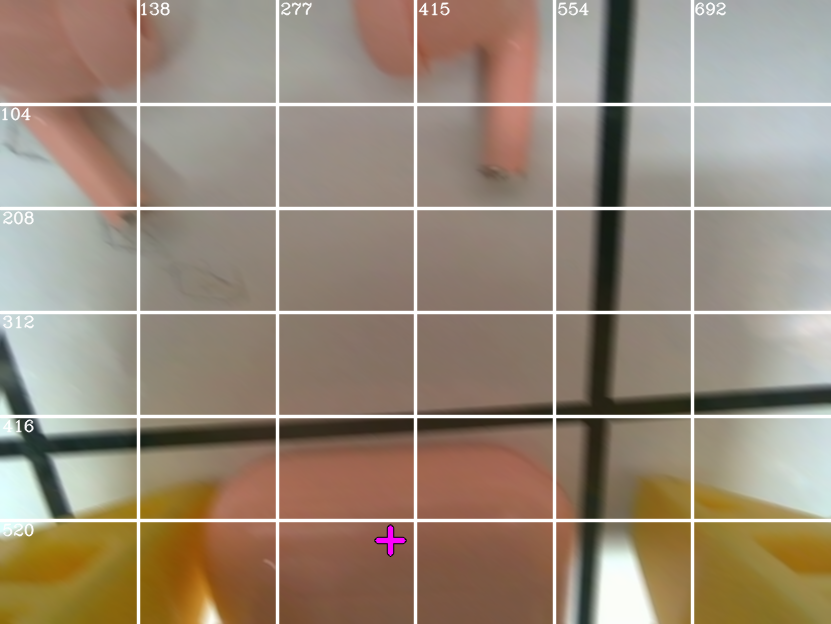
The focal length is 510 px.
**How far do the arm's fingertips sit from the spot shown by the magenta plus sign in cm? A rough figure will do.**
approx. 2cm

